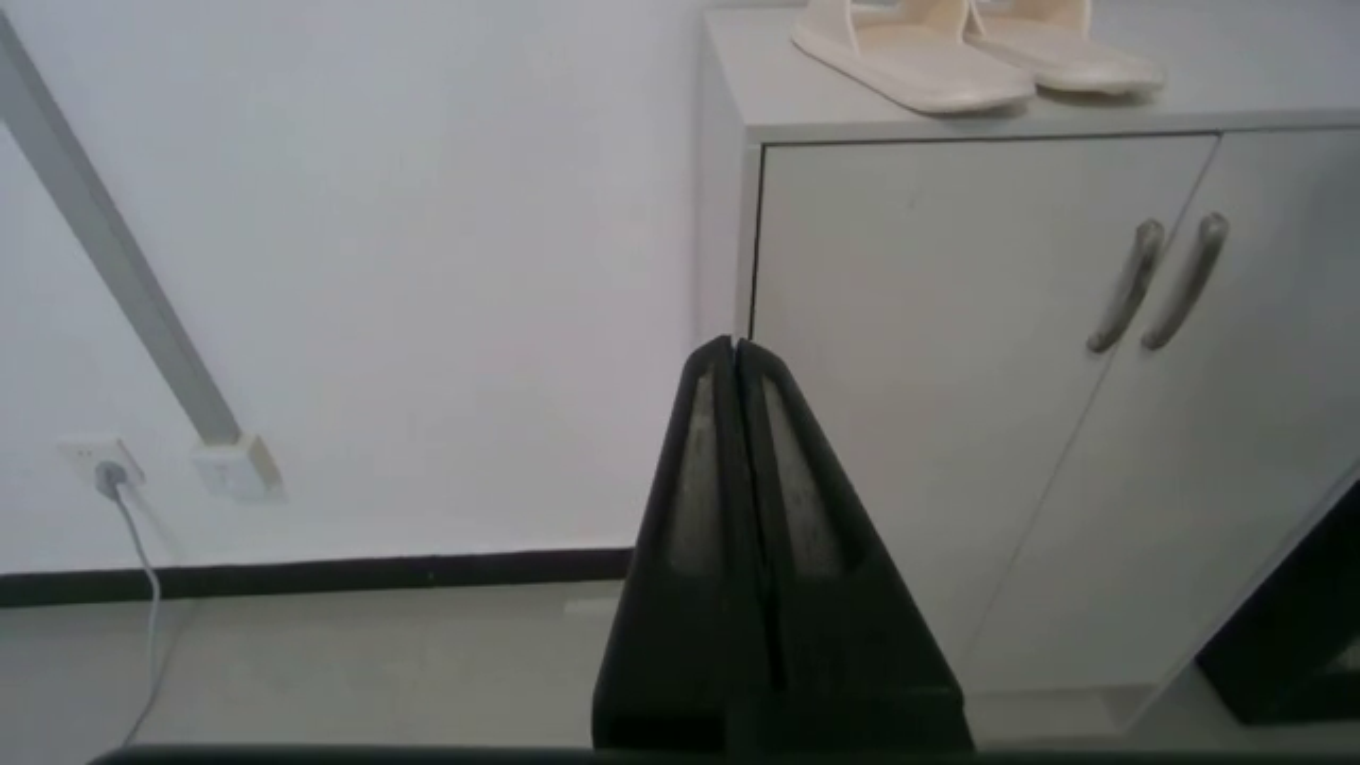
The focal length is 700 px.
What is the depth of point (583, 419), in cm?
73.8
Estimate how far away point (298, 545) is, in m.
0.833
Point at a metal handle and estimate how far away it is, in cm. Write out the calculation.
Location: (1163, 330)
Endpoints: (1154, 349), (1223, 214)
Apparent span = sqrt((1223 - 1154)^2 + (349 - 214)^2) = 152 px
Actual span: about 8.0 cm
Distance from the camera = focal length * actual span / apparent span = 700 * 8.0 / 152 = 36.8 cm
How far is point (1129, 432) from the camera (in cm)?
45.2
